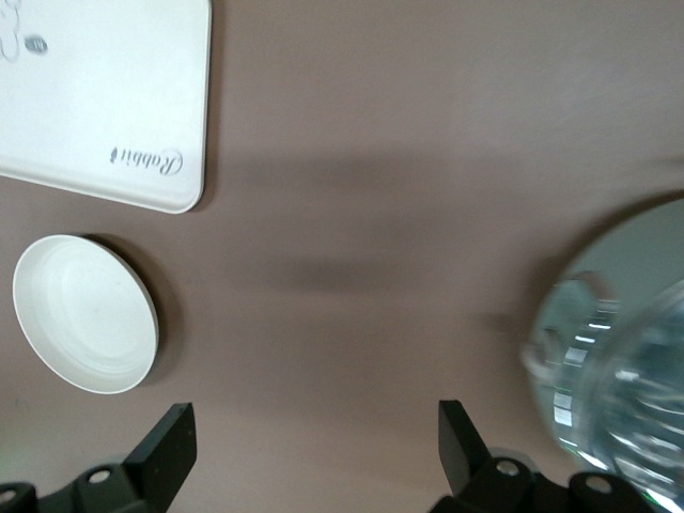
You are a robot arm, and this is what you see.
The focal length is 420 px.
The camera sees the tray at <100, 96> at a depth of 409 mm.
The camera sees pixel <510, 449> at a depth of 399 mm.
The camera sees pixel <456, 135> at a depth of 337 mm.
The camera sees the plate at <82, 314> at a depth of 503 mm.
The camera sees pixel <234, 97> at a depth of 379 mm.
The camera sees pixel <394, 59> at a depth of 334 mm.
